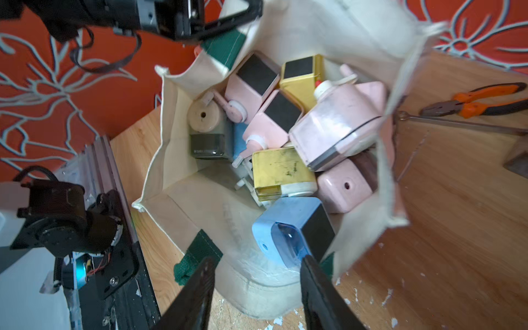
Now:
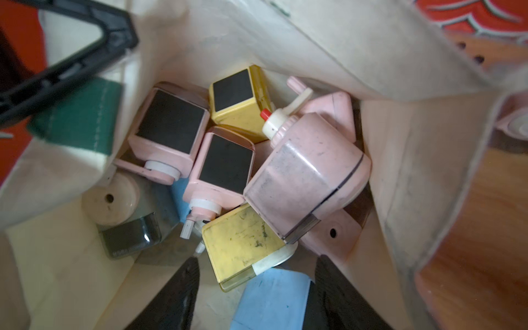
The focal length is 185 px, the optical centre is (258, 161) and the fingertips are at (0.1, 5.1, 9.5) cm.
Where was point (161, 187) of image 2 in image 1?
[230, 124]
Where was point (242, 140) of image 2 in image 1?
[296, 103]
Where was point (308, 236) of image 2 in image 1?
[327, 180]
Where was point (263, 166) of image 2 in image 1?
[308, 113]
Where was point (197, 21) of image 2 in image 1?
[290, 15]
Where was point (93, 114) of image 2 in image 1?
[229, 46]
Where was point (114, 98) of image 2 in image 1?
[241, 42]
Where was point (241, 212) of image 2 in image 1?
[282, 150]
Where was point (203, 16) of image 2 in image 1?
[295, 13]
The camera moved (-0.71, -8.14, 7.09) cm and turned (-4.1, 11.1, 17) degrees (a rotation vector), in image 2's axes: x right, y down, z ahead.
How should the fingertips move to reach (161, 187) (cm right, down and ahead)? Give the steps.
Same point in image 1: (230, 124)
Lens distortion: small, but non-square pixels can throw off triangulation
Depth ≈ 21.3 cm
Right of the camera ≈ -11.2 cm
Down from the camera ≈ 2.8 cm
Offset = (right, down, depth) - fingertips = (-11.2, 2.8, 21.3) - (0.1, 5.1, 9.5) = (-11.3, -2.3, 11.8) cm
Is that point where the fingertips would close? no
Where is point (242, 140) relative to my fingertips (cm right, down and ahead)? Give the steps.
Same point in image 1: (296, 103)
Lens distortion: small
Corrected for the turn = (296, 103) rotated by (4.1, -11.1, -17) degrees = (240, 86)
Shift in y = 86 - 140 = -54 px
Pixels from centre = 86 - 161 = -75 px
Depth = (focal length · move down - pixels from centre · move ahead) / shift = (185 · (-8.14) - (-75) · 7.09) / (-54) = (-1505.9 - (-531.75)) / (-54) = -974.15 / (-54) = 18.0 cm
Right of the camera ≈ -1.5 cm
Down from the camera ≈ -1.9 cm
Offset = (right, down, depth) - fingertips = (-1.5, -1.9, 18.0) - (0.1, 5.1, 9.5) = (-1.6, -7.0, 8.5) cm
Is that point where the fingertips would close? no
